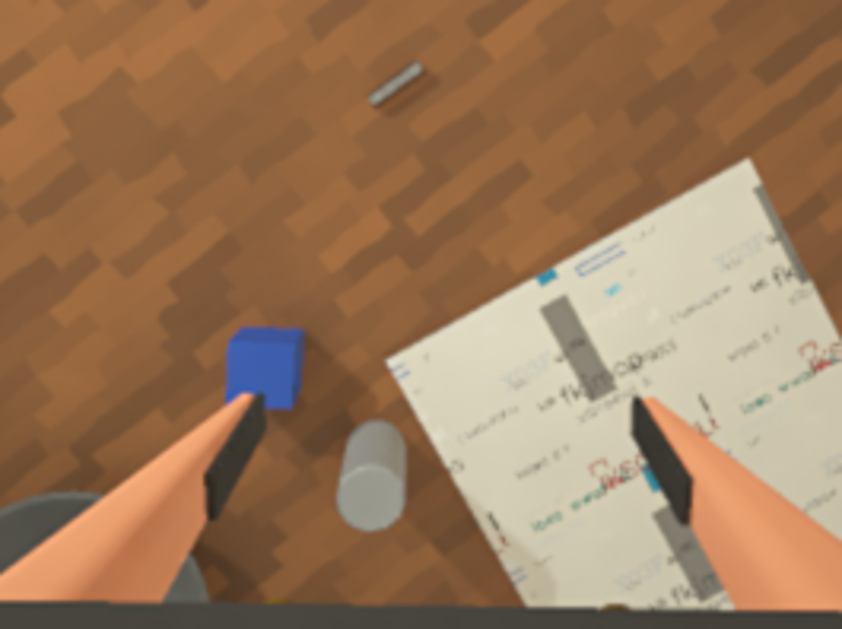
(1) Give me the fingertip distance to the driver bit. I need it in metres.
Solution: 0.214
(2) What distance is the cylinder from the robot's fingertips, in metres?
Solution: 0.166
(3) Tell me the sideways distance I'd have to cover to line up with the cube. I need it in metres. Use signs: + is left.
Solution: +0.083
(4) left or right for the sheet of paper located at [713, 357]
Solution: right
(5) What is the forward (approach-axis) distance from the jaw tips to the sheet of paper, in metres?
Solution: 0.204
